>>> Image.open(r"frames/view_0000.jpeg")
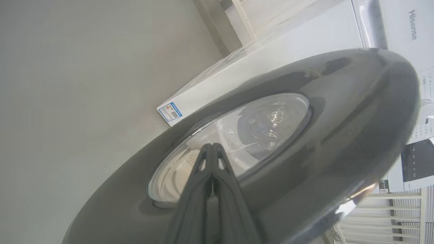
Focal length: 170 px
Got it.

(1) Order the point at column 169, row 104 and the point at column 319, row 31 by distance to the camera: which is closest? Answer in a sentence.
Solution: The point at column 319, row 31 is the nearer one.
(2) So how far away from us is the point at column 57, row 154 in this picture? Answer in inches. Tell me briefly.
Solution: Roughly 16.7 in from the viewpoint.
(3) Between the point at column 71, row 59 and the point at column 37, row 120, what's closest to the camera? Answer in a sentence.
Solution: The point at column 37, row 120 is the nearer one.
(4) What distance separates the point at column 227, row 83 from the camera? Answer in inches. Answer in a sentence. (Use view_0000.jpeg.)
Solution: It's roughly 19.8 in from the lens.
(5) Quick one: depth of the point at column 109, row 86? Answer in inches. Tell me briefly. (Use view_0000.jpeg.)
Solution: Close to 22.5 in.
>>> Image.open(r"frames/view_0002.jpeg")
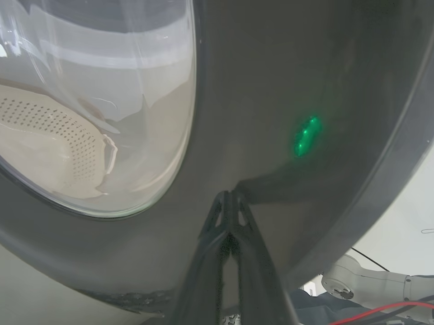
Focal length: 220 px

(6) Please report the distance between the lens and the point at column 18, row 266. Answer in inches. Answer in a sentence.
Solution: I'd estimate 17.0 in.
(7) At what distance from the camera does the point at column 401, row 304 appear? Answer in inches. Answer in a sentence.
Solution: I'd say 13.3 in.
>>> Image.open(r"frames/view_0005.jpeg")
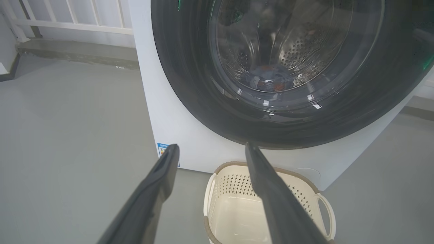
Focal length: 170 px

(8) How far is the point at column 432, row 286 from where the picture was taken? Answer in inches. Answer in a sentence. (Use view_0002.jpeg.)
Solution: The camera is 12.7 in from the point at column 432, row 286.
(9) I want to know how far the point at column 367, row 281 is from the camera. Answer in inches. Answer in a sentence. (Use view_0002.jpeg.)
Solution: I'd say 15.1 in.
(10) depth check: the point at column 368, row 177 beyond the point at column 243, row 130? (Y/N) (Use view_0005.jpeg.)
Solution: Y
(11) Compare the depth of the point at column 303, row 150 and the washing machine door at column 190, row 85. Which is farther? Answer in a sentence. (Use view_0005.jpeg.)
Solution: That would be the point at column 303, row 150.
